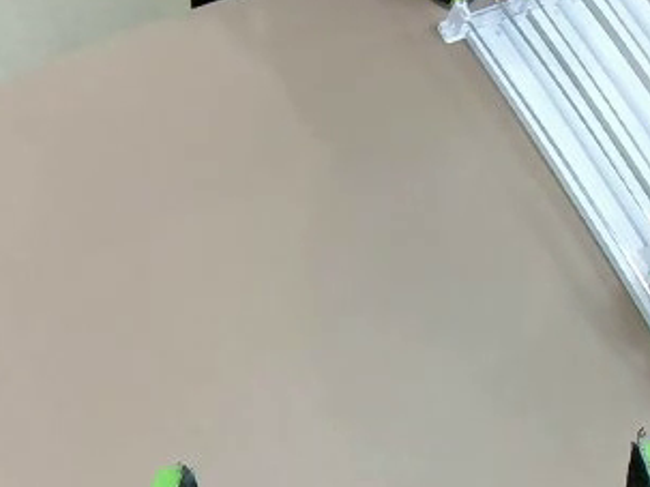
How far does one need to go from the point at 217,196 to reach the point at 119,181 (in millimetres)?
74

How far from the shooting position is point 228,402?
516 mm

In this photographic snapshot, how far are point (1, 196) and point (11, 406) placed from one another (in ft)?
0.504

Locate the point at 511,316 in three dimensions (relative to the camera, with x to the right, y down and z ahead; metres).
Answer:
(0.141, 0.055, 0.574)

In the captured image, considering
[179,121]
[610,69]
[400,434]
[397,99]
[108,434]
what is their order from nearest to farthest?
[108,434] < [400,434] < [179,121] < [397,99] < [610,69]

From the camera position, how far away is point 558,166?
2.025 ft

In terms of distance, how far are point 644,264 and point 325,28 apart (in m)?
0.329

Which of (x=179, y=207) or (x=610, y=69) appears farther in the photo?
(x=610, y=69)

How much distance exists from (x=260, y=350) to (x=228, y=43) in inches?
9.79

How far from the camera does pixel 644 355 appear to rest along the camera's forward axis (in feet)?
1.915

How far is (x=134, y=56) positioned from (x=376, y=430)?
1.114 ft

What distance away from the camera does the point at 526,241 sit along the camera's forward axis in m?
0.597

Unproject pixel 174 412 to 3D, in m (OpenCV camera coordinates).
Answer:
(-0.101, 0.113, 0.508)

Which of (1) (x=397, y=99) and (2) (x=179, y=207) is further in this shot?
(1) (x=397, y=99)

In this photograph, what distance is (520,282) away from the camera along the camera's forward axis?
585 millimetres

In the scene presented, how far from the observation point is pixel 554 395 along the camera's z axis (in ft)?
1.833

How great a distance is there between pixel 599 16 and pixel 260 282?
416mm

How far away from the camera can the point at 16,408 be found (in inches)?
19.25

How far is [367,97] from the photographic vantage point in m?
0.614

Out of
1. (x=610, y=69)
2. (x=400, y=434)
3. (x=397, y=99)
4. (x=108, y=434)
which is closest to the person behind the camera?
(x=108, y=434)

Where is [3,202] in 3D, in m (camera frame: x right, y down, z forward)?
(-0.235, -0.030, 0.534)

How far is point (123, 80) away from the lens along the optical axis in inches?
22.92

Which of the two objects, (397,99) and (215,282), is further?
(397,99)
